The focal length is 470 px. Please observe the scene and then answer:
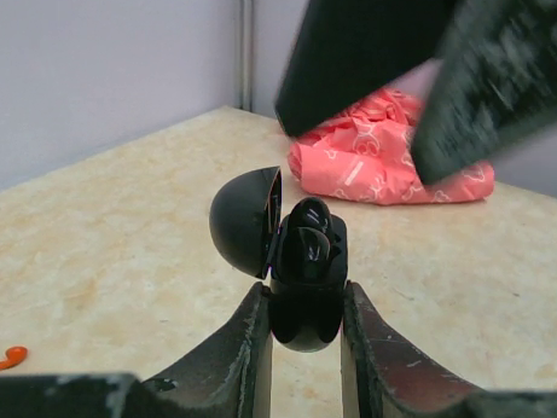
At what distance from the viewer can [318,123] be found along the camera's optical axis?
14.5 centimetres

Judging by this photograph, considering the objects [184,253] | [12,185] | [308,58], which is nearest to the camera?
[308,58]

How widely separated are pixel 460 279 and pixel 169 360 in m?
0.317

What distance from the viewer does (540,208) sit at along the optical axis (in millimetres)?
661

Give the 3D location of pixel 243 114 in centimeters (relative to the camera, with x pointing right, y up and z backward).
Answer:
(-6.7, 18.4, -93.8)

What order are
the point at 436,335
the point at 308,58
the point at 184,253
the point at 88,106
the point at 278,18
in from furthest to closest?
1. the point at 278,18
2. the point at 88,106
3. the point at 184,253
4. the point at 436,335
5. the point at 308,58

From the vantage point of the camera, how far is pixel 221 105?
0.973 m

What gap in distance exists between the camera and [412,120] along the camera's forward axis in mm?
764

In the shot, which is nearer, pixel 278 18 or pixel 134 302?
pixel 134 302

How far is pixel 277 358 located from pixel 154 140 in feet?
1.663

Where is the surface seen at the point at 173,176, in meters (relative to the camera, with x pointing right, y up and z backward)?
(-0.150, 0.045, -0.691)

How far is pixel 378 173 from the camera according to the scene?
2.080ft

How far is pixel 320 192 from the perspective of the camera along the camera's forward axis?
638 mm

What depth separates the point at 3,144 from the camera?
24.80 inches

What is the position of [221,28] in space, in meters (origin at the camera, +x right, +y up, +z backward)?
(-0.105, 0.336, -0.902)

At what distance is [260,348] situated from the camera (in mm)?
99

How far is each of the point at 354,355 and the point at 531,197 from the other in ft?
2.284

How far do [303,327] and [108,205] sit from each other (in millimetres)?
534

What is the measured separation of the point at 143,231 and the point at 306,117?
17.92 inches

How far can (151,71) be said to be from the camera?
0.796m

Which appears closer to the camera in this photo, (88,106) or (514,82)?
(514,82)

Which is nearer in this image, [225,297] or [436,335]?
[436,335]

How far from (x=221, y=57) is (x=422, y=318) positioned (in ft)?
2.194
